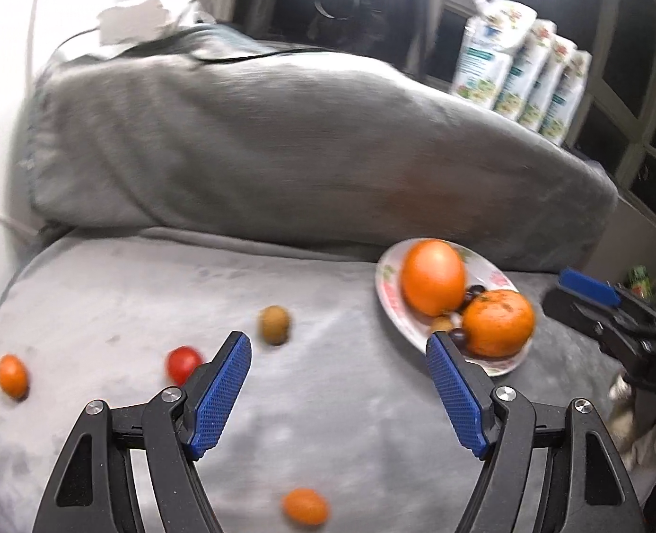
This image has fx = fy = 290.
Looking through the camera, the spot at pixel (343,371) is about two hundred twenty-five millimetres away.
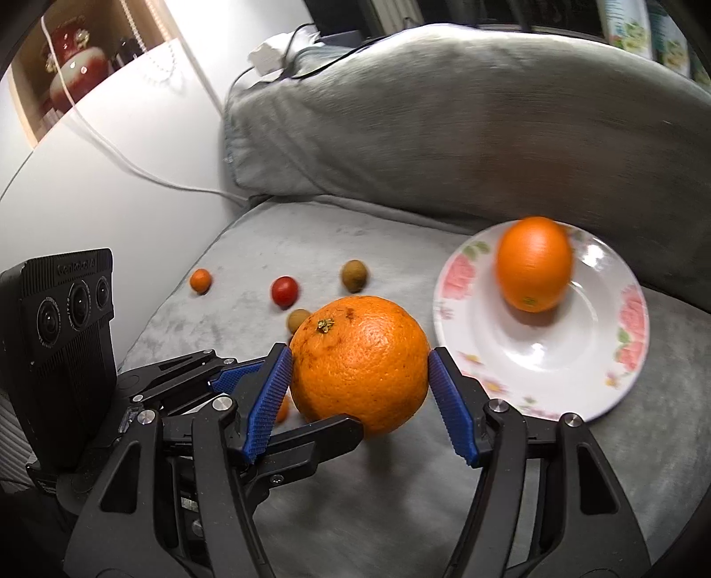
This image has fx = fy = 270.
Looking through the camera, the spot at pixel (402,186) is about two hundred eighty-one millimetres away.
